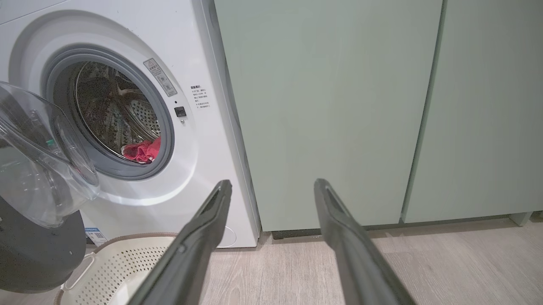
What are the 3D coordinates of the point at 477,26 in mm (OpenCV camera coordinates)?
(398, -280, 378)

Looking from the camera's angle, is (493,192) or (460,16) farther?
(493,192)

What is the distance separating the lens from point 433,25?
0.384 m

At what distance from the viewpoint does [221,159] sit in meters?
0.535

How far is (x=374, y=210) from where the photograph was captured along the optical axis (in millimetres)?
622

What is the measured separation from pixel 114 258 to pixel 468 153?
3.508 ft

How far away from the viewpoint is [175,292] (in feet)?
0.187

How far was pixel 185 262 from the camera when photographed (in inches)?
2.61

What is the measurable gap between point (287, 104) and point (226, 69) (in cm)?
15.3

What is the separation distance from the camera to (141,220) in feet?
2.214

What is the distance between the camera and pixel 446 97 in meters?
0.450

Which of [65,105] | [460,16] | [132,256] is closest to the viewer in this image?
[460,16]

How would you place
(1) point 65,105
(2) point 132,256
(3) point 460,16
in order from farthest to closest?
(2) point 132,256, (1) point 65,105, (3) point 460,16

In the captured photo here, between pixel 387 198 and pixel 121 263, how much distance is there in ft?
2.819

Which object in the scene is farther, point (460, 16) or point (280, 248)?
point (280, 248)

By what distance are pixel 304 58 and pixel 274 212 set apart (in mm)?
421

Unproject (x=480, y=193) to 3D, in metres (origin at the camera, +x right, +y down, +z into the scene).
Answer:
(0.590, 0.066, 0.570)

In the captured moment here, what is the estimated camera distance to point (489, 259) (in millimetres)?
582

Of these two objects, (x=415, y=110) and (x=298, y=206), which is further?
(x=298, y=206)

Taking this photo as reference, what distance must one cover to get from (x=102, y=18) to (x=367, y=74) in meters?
0.548

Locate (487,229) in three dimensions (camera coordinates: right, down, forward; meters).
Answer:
(0.725, 0.200, 0.671)

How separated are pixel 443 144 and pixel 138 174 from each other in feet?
2.721

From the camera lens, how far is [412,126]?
1.595 ft
